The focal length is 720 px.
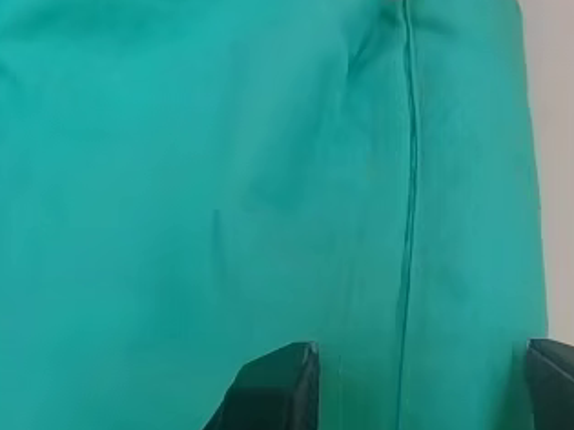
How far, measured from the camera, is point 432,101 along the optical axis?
0.132 metres

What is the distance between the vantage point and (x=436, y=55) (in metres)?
0.139

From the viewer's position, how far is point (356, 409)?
4.06 inches

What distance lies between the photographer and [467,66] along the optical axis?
0.458 ft

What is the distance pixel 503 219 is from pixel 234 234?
4.6 cm

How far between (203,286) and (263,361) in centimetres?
3.3

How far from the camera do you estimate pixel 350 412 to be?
4.06 inches

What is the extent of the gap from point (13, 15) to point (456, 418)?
111 mm

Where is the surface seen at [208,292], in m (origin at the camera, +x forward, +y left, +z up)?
(0.117, 0.012, -0.013)

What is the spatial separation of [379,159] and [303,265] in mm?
24

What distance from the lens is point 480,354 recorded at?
10.4 cm

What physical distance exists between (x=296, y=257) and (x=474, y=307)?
30 mm

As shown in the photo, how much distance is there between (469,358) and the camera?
10.3cm

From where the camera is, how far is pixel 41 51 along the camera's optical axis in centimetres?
14.5

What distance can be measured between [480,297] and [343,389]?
0.084 feet

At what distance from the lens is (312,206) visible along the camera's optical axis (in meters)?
0.123

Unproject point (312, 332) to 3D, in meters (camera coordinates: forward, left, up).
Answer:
(0.111, -0.004, -0.018)

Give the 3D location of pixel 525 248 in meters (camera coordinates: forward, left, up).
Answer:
(0.120, -0.041, -0.006)
